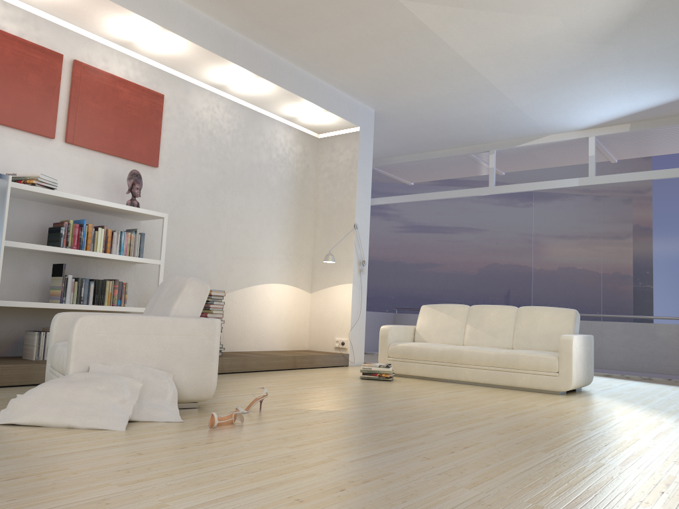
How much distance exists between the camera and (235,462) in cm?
245

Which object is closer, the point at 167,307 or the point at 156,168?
the point at 167,307

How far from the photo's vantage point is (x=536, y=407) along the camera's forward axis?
462 cm

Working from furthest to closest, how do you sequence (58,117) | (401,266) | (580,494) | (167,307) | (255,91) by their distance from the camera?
(401,266)
(255,91)
(58,117)
(167,307)
(580,494)

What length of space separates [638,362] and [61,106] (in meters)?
7.66

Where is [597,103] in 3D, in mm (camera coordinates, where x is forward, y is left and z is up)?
(7718, -3381, 1980)

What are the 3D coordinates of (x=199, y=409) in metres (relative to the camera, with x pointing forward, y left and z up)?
(3.73, 0.89, -0.99)

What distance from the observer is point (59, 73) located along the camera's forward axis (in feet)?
17.6

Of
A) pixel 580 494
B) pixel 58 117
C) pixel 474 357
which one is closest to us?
pixel 580 494

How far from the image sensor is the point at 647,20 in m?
5.60

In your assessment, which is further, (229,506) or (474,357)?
(474,357)

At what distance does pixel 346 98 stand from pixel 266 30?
188 centimetres

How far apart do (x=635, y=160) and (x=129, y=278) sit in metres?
13.9

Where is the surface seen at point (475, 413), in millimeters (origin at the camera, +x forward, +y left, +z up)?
(4152, -957, -1121)

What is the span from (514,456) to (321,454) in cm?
94

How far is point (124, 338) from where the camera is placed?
3.44 m

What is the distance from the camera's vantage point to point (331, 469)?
242 centimetres

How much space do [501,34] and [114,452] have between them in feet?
17.6

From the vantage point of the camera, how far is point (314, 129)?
825 cm

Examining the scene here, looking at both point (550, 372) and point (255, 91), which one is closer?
point (550, 372)

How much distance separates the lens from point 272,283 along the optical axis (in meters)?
7.60

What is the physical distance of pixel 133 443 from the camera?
2.72m

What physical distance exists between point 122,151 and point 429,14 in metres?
3.30
